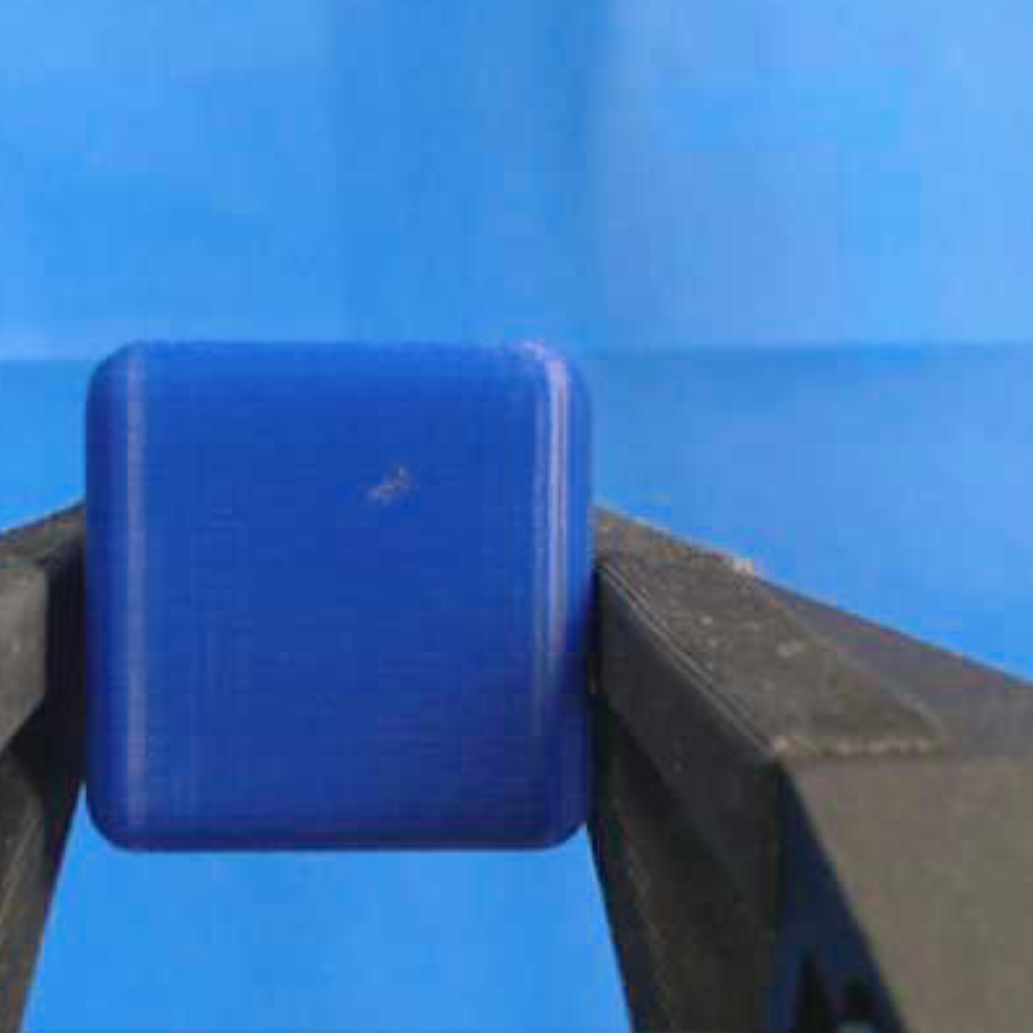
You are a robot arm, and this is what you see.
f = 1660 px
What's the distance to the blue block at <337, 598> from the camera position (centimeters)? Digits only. 13.5
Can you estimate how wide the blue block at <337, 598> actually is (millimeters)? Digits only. 42
